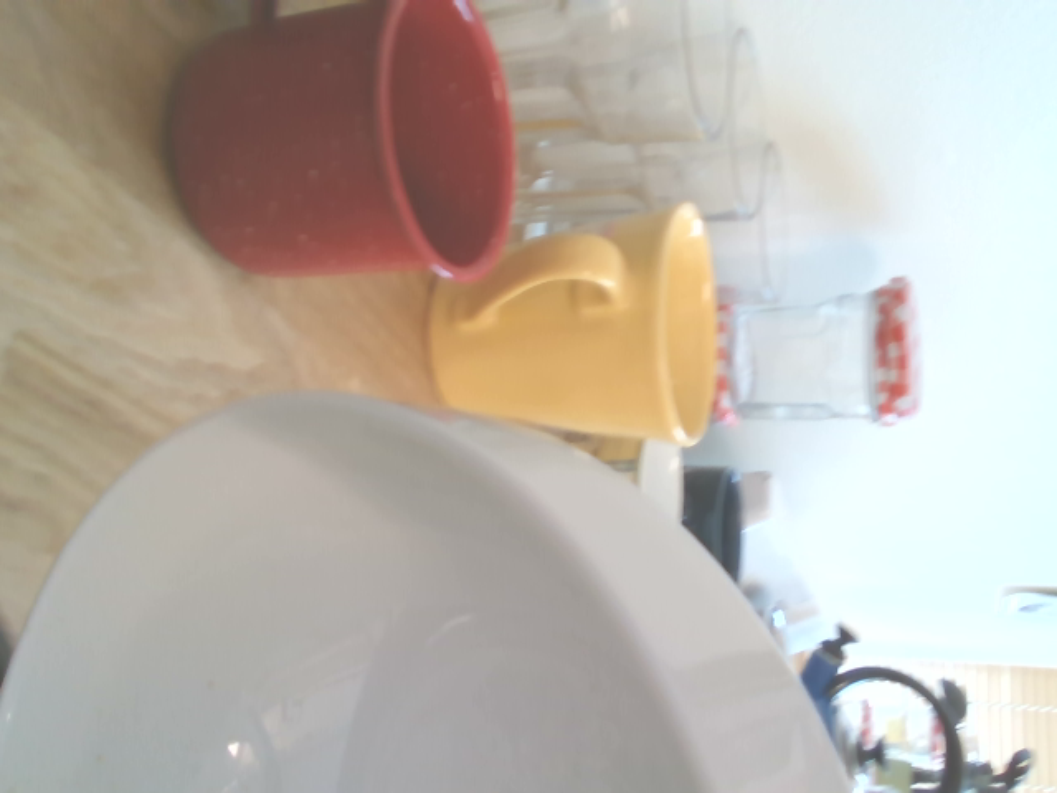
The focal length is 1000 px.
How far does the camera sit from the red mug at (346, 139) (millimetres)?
271 mm.

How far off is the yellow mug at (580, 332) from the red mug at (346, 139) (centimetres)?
15.7 cm.

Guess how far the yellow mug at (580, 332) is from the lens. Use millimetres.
404 mm.

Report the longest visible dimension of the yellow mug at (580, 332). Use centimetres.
13.9 cm.

